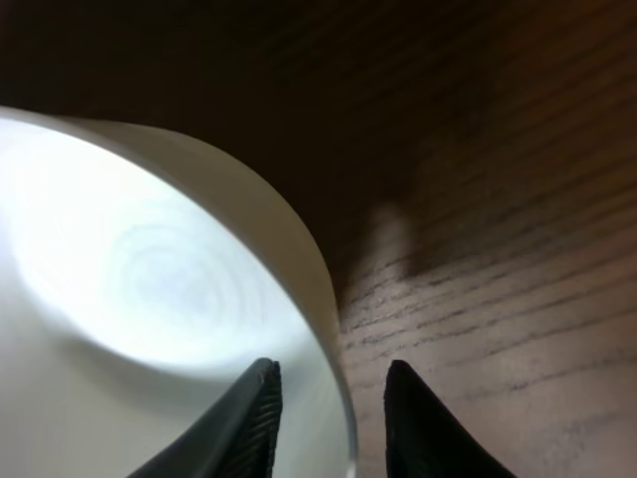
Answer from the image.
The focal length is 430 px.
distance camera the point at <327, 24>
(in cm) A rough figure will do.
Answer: about 9 cm
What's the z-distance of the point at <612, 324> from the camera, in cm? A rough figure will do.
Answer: about 11 cm
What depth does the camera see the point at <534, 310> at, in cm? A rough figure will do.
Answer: about 11 cm
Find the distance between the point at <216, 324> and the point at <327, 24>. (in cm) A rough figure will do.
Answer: about 9 cm
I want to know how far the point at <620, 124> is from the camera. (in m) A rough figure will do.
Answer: about 0.09 m
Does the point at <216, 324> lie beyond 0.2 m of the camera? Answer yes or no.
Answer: no
